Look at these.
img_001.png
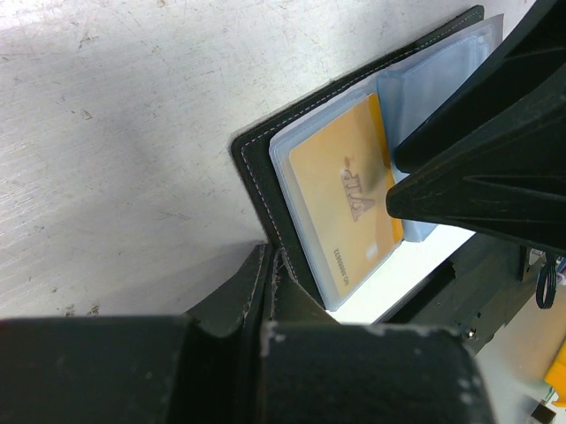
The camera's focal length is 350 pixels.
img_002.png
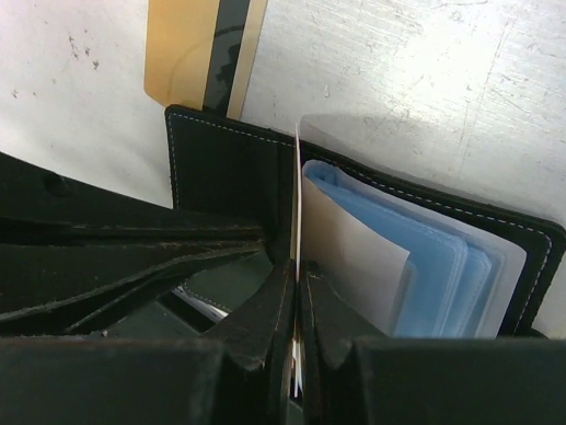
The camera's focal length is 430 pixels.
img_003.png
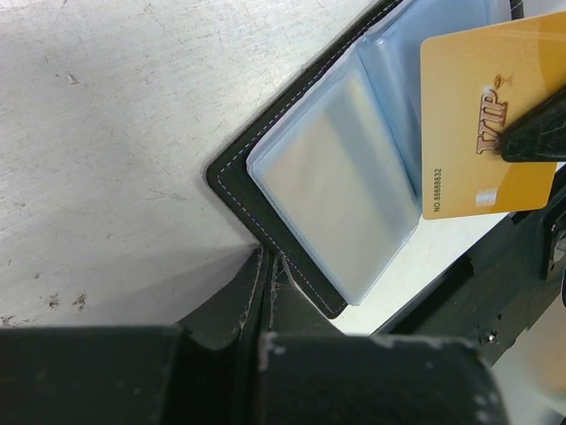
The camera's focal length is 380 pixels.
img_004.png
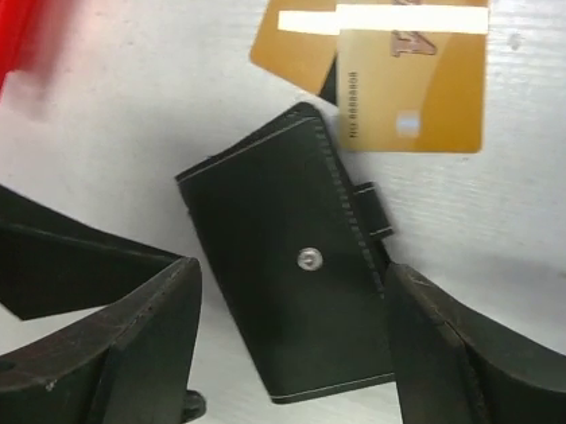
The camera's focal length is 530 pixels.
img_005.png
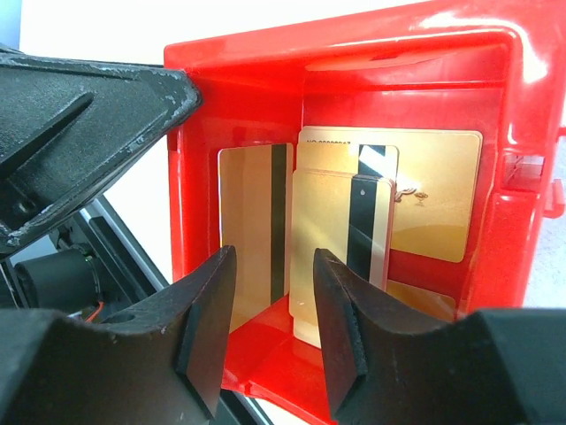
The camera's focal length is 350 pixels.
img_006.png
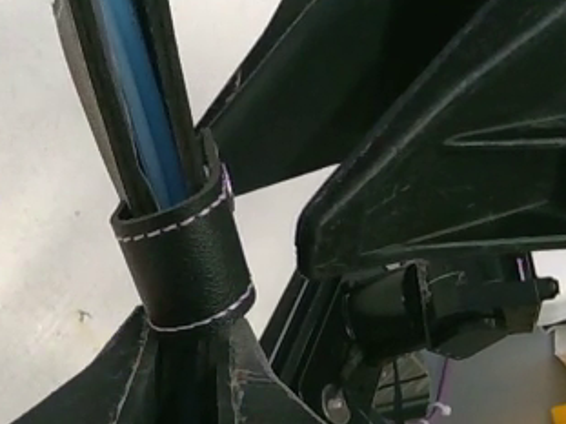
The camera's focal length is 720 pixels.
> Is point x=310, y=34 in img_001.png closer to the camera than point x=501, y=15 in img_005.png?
No.
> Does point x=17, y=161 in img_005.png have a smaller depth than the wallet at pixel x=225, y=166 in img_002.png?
Yes.
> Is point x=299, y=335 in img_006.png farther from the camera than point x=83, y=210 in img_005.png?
Yes.
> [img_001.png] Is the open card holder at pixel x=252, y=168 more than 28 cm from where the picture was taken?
No.
